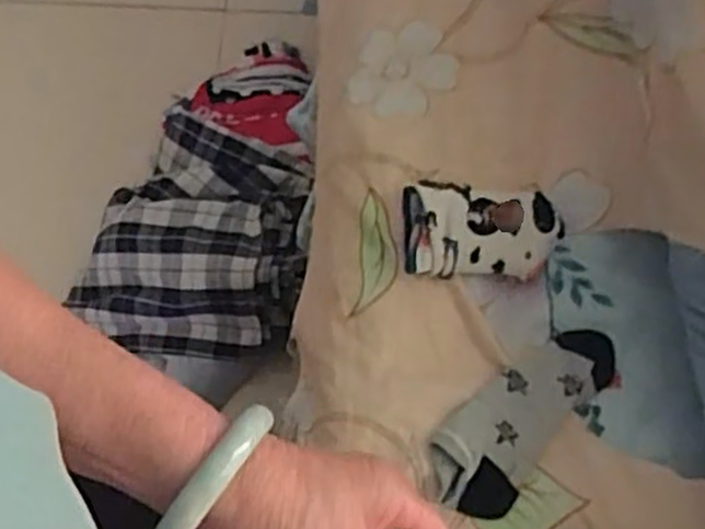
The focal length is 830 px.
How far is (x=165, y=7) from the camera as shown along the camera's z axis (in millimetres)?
1459

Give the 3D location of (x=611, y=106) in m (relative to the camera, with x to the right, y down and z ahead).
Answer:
(0.229, -0.140, 0.747)

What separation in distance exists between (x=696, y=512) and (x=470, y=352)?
21.3 centimetres

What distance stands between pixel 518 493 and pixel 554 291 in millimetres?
184

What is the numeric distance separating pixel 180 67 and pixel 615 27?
36.55 inches

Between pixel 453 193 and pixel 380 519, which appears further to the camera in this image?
pixel 453 193

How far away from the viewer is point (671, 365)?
29.03 inches

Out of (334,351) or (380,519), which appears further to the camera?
(334,351)

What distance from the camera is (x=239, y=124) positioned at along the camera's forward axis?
1.259 m

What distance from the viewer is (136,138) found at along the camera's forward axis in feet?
4.987

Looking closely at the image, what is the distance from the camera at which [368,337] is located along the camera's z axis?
0.744 m

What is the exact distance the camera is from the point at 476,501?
0.677m

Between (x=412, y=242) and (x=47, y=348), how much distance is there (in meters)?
0.455

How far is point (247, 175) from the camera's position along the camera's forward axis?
121.6 centimetres

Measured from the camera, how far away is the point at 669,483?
0.682 meters

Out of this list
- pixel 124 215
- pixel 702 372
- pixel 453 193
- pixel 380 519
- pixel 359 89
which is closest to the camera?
pixel 380 519

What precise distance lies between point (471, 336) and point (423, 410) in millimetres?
75

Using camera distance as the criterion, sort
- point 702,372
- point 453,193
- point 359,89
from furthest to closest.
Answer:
point 359,89 > point 453,193 > point 702,372

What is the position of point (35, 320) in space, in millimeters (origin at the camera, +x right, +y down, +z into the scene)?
(-127, 22, 329)

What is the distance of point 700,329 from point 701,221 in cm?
8.3

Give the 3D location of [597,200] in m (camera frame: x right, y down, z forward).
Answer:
(0.226, -0.059, 0.779)

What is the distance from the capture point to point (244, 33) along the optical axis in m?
1.443

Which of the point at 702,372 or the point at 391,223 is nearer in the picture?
the point at 702,372
